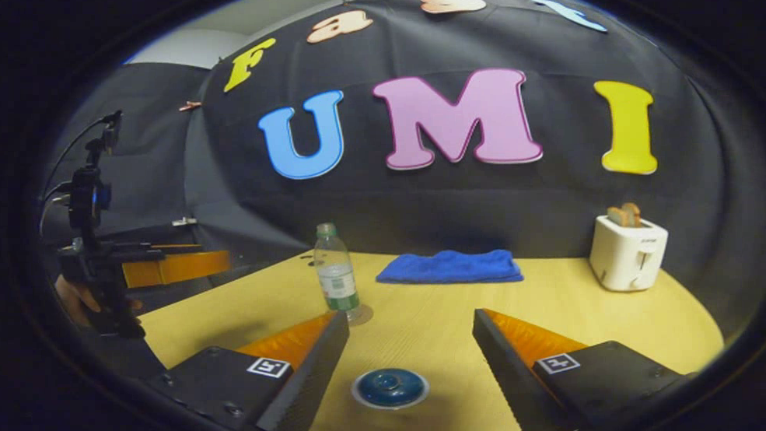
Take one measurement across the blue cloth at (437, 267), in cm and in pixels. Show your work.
True size ≈ 33.2 cm
Opposite edges: (385, 268), (517, 266)
Apparent size = √((517 - 385)² + (268 - 266)²) = 132 px
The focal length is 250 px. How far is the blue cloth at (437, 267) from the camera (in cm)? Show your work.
Depth = focal length · true size / apparent size = 250 · 33.2 / 132 = 62.9 cm
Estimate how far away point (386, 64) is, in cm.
52.9
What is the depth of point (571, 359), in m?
0.066
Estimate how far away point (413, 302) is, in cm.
49.3
